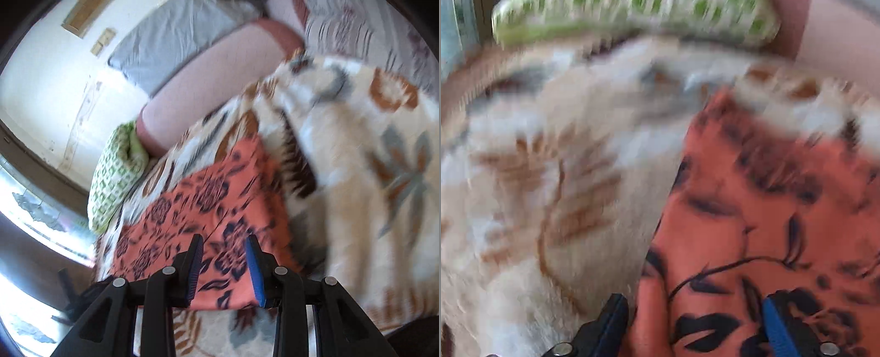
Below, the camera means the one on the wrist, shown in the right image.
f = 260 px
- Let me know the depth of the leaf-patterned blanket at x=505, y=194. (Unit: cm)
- The leaf-patterned blanket at x=505, y=194 has a depth from the camera of 17.8 cm.
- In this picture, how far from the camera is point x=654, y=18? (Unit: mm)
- The estimated depth of point x=654, y=18 from the camera is 366 mm.
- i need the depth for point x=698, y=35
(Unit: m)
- The camera sees point x=698, y=35 at a depth of 0.394 m.
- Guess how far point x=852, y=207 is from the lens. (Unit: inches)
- Looking through the camera, point x=852, y=207 is about 6.6 in away.
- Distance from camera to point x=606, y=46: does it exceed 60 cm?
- no
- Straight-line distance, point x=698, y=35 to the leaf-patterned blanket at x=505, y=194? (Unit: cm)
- The direct distance between point x=698, y=35 and the leaf-patterned blanket at x=505, y=194 works out to 38.0 cm.
